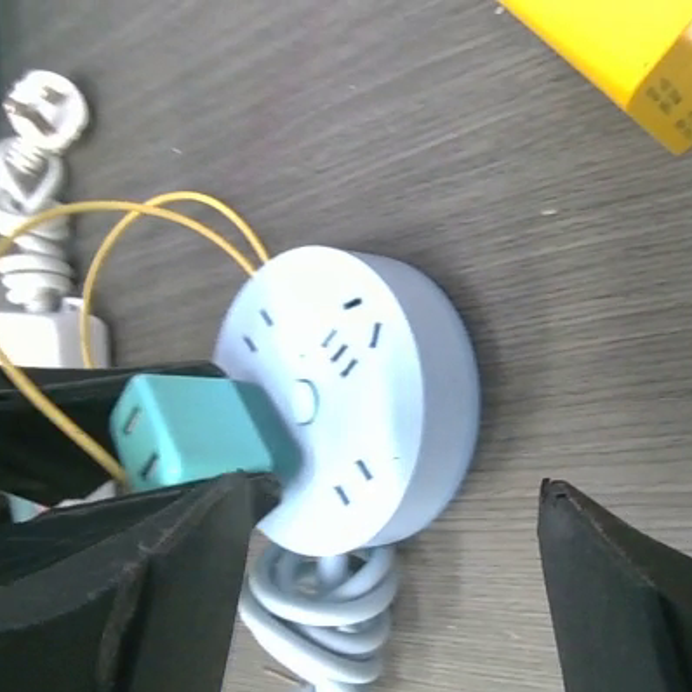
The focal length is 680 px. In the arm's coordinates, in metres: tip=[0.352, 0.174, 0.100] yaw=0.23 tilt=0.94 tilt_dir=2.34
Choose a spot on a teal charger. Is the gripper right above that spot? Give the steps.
Teal charger: pixel (181, 430)
Where the gripper would land: (550, 449)
Offset right in the picture ≈ -0.076 m
Offset up in the picture ≈ 0.009 m
Picture right, in the arm's axes = (cos(yaw), sin(yaw)) = (cos(0.23), sin(0.23)) = (0.974, 0.228)
Picture up, in the arm's axes = (-sin(yaw), cos(yaw)) = (-0.228, 0.974)
Move = offset right · picture right + offset up · picture up = -0.076 · (0.974, 0.228) + 0.009 · (-0.228, 0.974) = (-0.076, -0.009) m
Goal = tip + move = (0.352, 0.174) + (-0.076, -0.009) = (0.276, 0.165) m
Distance to move = √((-0.076)² + (-0.009)²) = 0.077 m
Lined up (within 0.02 m)? 0.077 ≥ 0.02, so no
